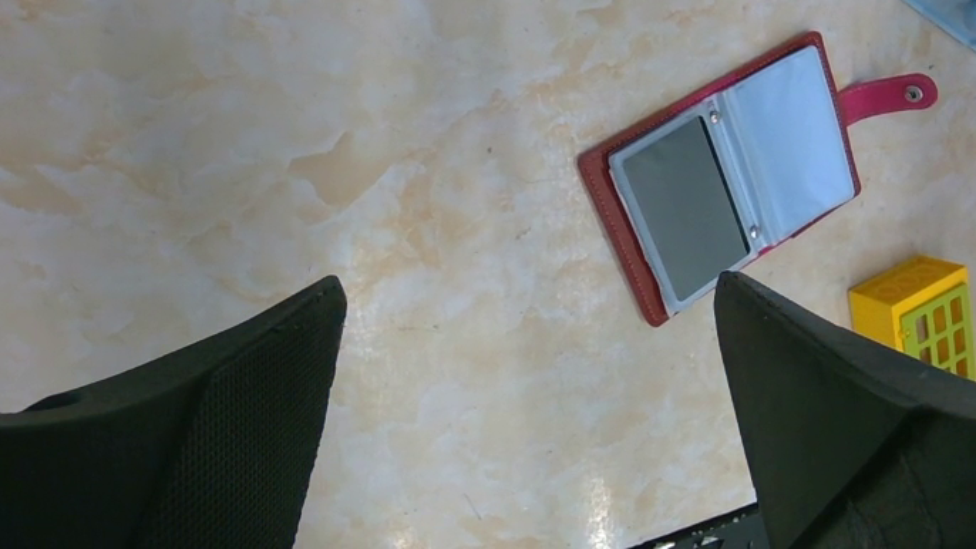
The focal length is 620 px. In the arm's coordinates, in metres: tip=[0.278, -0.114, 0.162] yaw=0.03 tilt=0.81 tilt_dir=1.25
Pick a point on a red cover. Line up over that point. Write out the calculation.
Red cover: at (906, 93)
Where the gripper would land: (427, 213)
Offset right in the picture ≈ 0.262 m
Offset up in the picture ≈ 0.060 m
Picture right, in the arm's axes = (cos(yaw), sin(yaw)) = (cos(0.03), sin(0.03)) = (1.000, 0.030)
Picture up, in the arm's axes = (-sin(yaw), cos(yaw)) = (-0.030, 1.000)
Move = offset right × picture right + offset up × picture up = 0.262 × (1.000, 0.030) + 0.060 × (-0.030, 1.000) = (0.260, 0.068) m
Target = tip + move = (0.278, -0.114) + (0.260, 0.068) = (0.538, -0.046) m
Distance to move = √(0.260² + 0.068²) = 0.269 m
Already lined up (within 0.02 m)? 0.269 ≥ 0.02, so no
